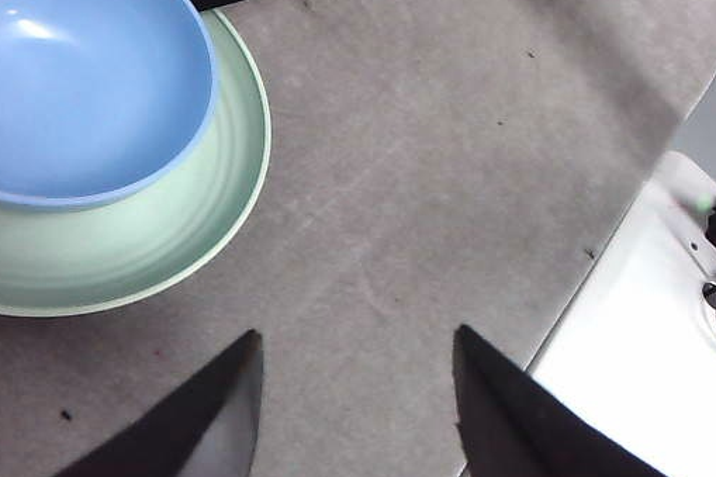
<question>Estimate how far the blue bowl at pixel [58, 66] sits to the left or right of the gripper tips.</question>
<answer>Left: 14.4 cm</answer>
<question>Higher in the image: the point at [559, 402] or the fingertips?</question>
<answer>The fingertips</answer>
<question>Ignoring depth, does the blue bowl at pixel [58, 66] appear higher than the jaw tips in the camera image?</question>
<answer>Yes</answer>
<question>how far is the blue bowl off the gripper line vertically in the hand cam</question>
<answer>Up: 2.1 cm</answer>
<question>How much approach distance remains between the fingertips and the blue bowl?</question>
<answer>20.1 cm</answer>
